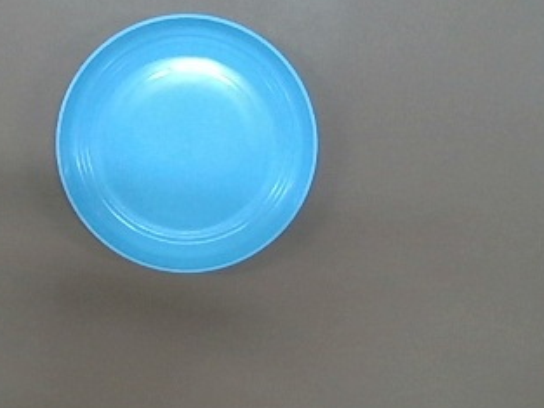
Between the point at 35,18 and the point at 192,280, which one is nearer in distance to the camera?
the point at 35,18

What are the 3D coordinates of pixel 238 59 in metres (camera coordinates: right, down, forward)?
(-0.026, -0.109, 0.510)

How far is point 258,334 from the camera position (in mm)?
572

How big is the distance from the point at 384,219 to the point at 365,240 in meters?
0.023

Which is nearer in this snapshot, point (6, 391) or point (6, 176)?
point (6, 176)

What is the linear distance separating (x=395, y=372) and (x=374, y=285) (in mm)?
81

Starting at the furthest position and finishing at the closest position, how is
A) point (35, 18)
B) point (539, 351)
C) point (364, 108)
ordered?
1. point (539, 351)
2. point (364, 108)
3. point (35, 18)

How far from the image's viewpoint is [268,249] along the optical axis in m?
0.557

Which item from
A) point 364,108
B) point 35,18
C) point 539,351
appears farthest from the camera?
point 539,351

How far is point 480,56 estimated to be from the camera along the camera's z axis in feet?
1.797

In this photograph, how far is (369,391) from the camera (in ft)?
1.960

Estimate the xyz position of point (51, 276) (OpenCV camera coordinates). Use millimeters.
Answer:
(-181, 60, 536)

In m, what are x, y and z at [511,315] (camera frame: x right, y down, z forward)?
(0.199, 0.093, 0.600)

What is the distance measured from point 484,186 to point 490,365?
0.157 meters

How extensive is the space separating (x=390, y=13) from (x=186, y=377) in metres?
0.339

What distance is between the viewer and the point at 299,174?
1.726 feet

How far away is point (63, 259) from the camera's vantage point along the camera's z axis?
0.534 metres

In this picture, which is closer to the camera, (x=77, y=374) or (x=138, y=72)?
(x=138, y=72)

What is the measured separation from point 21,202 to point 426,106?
33.0cm

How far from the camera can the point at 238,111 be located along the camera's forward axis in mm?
522

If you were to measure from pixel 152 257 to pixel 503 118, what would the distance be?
29.9 cm

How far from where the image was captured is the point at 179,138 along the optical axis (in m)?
0.520

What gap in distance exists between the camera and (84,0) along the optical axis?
0.494m
